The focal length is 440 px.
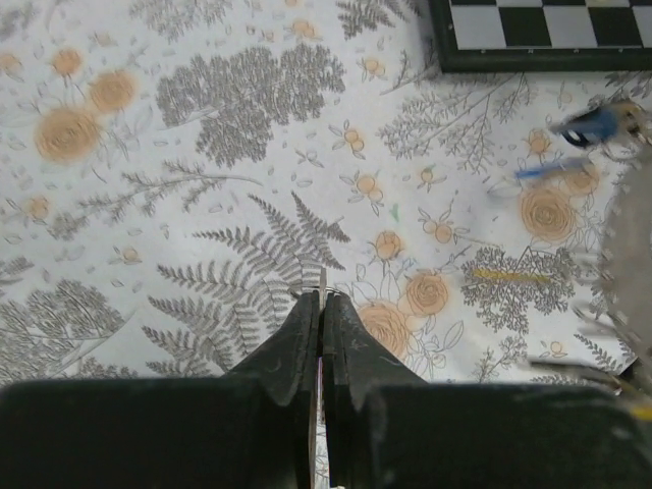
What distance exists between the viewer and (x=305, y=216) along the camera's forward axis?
0.938 ft

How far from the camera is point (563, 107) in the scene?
325 mm

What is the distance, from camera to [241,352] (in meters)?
0.260

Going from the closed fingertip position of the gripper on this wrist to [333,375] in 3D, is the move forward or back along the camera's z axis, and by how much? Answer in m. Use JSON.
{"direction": "back", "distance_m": 0.069}

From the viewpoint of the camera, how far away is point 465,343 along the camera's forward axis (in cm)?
27.2

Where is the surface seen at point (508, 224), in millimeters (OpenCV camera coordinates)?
(125, -13, 296)

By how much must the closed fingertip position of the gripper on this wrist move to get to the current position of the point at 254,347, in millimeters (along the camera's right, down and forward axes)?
(-43, 41, 113)

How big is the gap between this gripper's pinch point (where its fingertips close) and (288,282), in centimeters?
12.7

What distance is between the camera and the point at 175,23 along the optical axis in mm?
317

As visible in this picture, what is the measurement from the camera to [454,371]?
267 millimetres

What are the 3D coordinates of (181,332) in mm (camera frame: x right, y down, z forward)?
(-86, 52, 261)

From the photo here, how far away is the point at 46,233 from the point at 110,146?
0.223 ft

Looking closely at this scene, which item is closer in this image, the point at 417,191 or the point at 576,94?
the point at 417,191

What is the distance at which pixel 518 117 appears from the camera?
0.319 metres

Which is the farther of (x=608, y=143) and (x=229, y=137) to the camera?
(x=608, y=143)

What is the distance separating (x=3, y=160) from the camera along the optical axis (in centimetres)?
28.0

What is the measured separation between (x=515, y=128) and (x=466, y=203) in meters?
0.073

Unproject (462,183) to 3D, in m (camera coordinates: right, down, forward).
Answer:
(0.094, -0.042, 0.301)

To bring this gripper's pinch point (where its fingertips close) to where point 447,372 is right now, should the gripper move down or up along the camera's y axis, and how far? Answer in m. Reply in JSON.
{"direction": "down", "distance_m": 0.058}

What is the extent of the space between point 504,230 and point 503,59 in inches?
4.80

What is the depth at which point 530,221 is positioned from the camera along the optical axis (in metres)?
0.298

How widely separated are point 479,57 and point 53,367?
0.336m

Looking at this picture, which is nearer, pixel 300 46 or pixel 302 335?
pixel 302 335

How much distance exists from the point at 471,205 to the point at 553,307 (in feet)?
0.281

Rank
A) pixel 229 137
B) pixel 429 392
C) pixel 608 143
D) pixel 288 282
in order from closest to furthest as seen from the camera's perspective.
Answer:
pixel 429 392
pixel 288 282
pixel 229 137
pixel 608 143

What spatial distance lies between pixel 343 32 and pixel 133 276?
22.8 centimetres

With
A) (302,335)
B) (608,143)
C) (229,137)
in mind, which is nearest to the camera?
(302,335)
